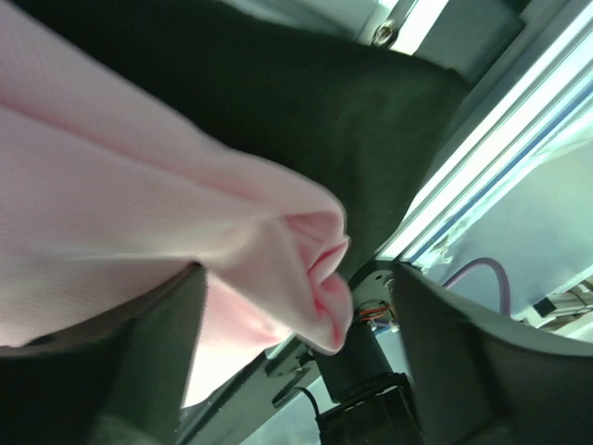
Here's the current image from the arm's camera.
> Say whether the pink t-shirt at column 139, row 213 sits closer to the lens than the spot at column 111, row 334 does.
no
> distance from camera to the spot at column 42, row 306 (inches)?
The distance between the lens and the spot at column 42, row 306 is 5 in.
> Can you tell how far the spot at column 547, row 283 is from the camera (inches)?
The camera is separated from the spot at column 547, row 283 by 21 in.
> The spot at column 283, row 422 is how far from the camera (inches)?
The camera is separated from the spot at column 283, row 422 by 25 in.
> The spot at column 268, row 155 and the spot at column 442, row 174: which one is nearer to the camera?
Between the spot at column 268, row 155 and the spot at column 442, row 174, the one that comes first in depth is the spot at column 268, row 155.
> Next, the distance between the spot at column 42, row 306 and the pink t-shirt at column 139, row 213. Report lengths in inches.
The straight-line distance between the spot at column 42, row 306 and the pink t-shirt at column 139, row 213 is 2 in.
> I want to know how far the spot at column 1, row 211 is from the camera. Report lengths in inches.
From where the picture was taken, the spot at column 1, row 211 is about 4 in away.
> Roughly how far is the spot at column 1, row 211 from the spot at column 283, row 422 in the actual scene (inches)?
The real-world distance between the spot at column 1, row 211 and the spot at column 283, row 422 is approximately 25 in.
